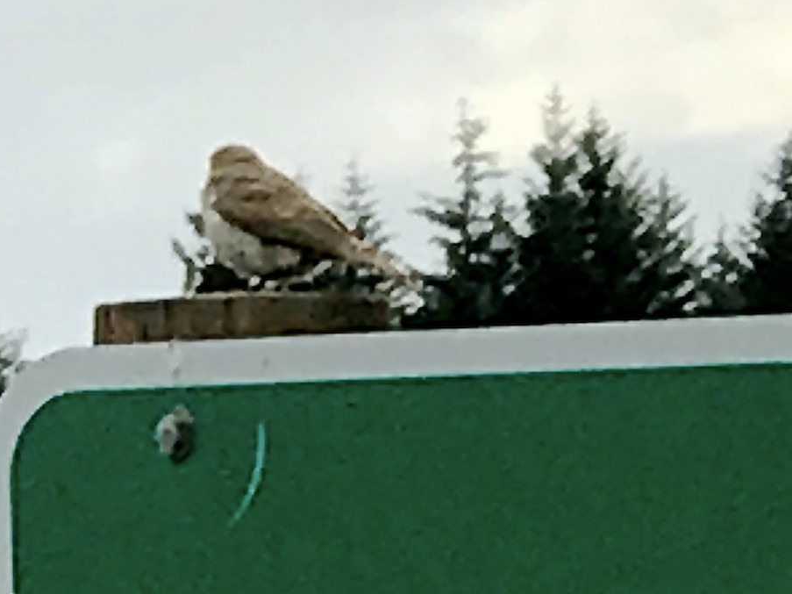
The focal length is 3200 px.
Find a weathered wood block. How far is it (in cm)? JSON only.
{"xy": [238, 316], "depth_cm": 146.7}
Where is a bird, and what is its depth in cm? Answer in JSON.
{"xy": [277, 223], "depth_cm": 190.9}
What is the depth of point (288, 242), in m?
1.907
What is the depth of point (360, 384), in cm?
130.1
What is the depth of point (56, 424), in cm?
133.1
